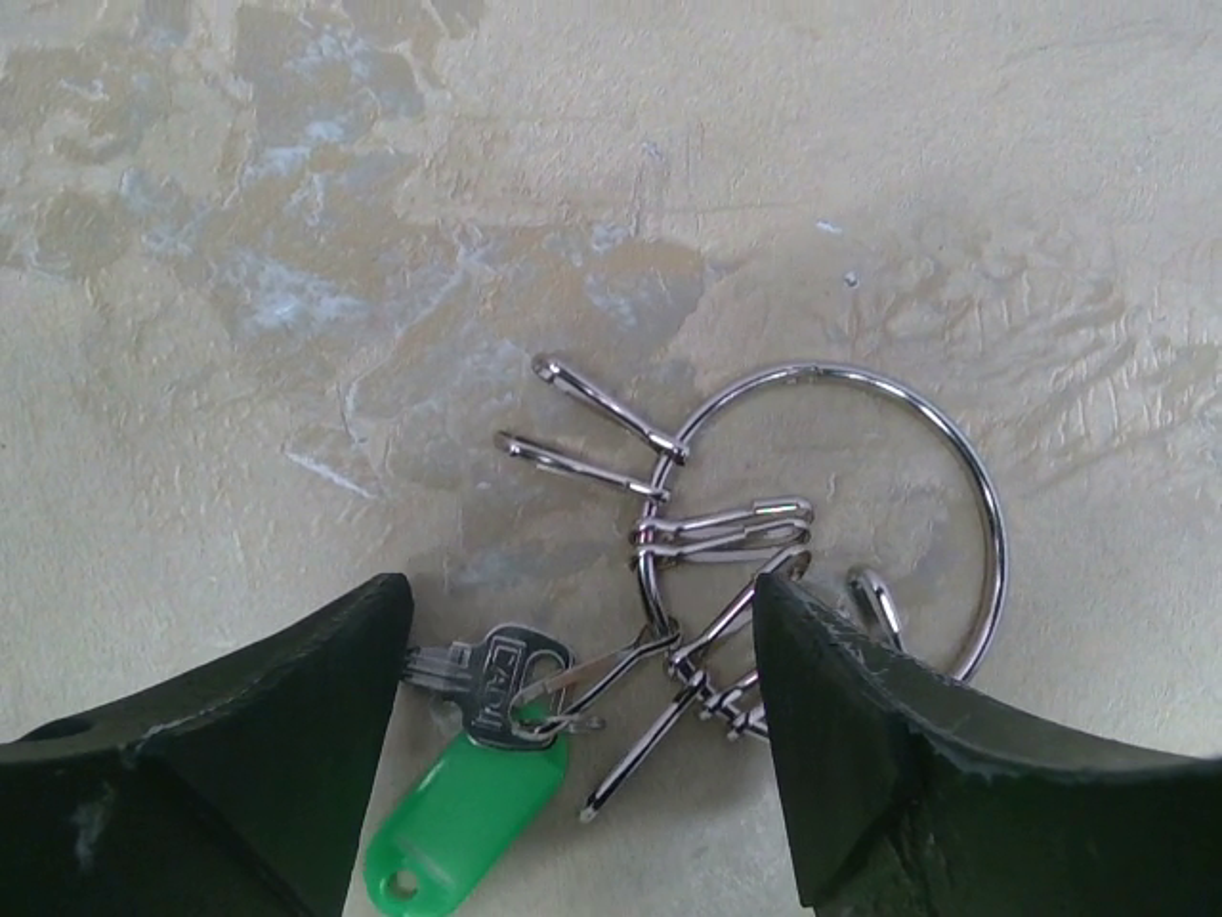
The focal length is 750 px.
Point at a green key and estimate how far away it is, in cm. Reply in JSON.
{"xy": [482, 793], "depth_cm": 14.2}
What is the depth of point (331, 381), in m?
0.16
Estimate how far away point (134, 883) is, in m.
0.06
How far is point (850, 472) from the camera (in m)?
0.17
